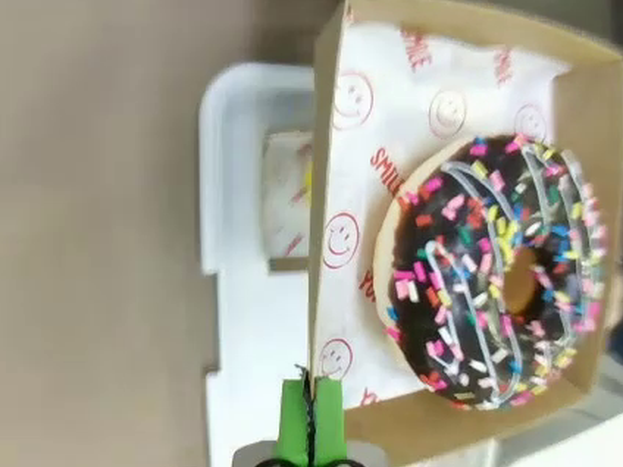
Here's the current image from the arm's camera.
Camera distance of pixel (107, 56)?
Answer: Pixel (107, 56) lies at roughly 41.9 centimeters from the camera.
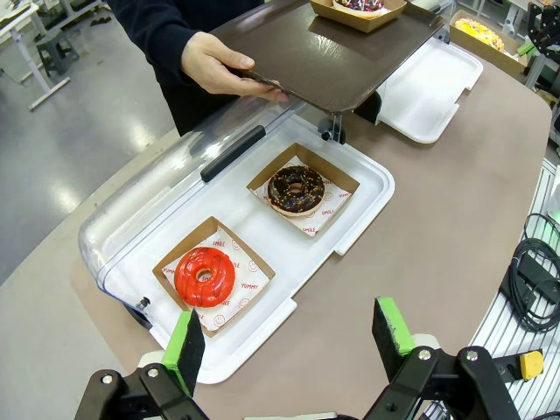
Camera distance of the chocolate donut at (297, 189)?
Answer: The chocolate donut at (297, 189) lies at roughly 51.3 centimeters from the camera.
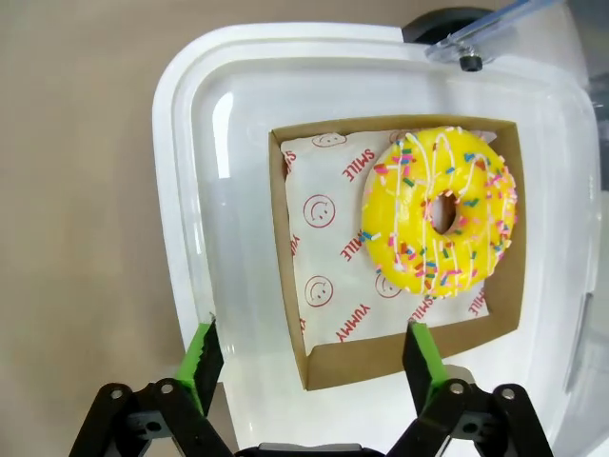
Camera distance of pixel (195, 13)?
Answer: Pixel (195, 13) lies at roughly 16.2 centimeters from the camera.
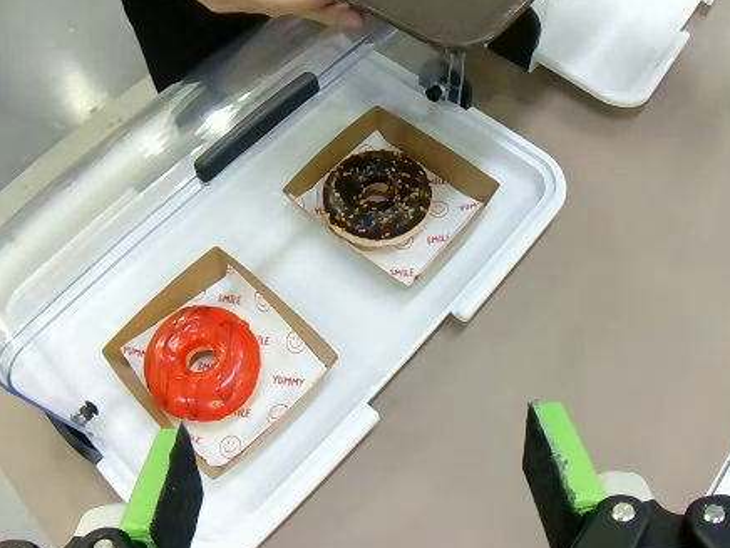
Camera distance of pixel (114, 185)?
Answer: Pixel (114, 185) lies at roughly 33.4 centimeters from the camera.
